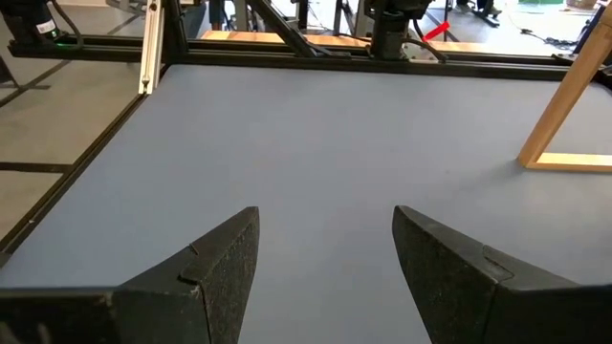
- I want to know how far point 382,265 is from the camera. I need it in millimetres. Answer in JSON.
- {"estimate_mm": 247}
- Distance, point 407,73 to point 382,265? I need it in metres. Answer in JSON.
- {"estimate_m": 0.384}
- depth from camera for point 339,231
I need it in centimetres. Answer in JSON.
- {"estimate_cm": 27.0}
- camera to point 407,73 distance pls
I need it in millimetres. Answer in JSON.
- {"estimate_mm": 524}
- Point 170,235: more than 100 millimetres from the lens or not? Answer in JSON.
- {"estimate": true}
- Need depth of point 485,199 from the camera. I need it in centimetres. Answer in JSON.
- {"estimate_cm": 30.7}
